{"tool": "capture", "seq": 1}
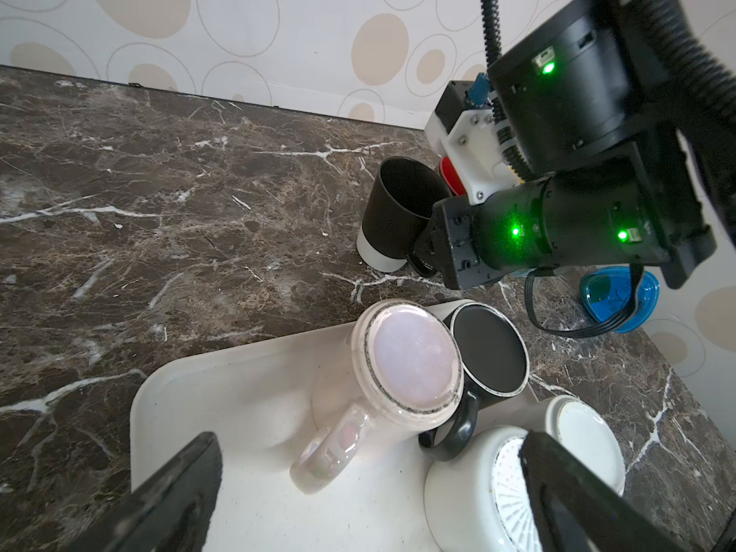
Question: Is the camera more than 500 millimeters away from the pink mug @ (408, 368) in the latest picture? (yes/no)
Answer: no

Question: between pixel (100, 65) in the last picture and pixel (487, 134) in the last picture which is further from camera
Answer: pixel (100, 65) in the last picture

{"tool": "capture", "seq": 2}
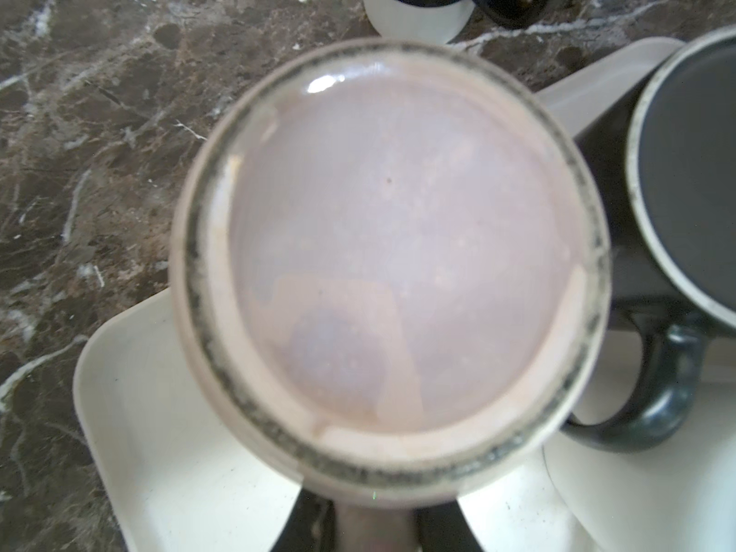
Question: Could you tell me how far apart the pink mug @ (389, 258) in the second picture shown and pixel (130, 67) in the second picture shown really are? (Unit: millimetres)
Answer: 232 millimeters

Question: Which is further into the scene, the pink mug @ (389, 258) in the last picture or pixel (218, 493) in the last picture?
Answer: pixel (218, 493) in the last picture

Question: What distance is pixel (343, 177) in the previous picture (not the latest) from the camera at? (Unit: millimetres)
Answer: 465 millimeters

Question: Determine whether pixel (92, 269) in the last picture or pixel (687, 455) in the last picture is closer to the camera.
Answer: pixel (687, 455) in the last picture

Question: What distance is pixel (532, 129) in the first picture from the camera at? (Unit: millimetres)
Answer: 152 millimeters

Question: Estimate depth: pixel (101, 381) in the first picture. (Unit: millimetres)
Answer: 235 millimeters

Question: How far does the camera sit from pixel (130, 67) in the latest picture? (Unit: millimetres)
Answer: 191 millimeters

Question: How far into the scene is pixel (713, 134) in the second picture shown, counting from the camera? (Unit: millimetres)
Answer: 80 millimeters

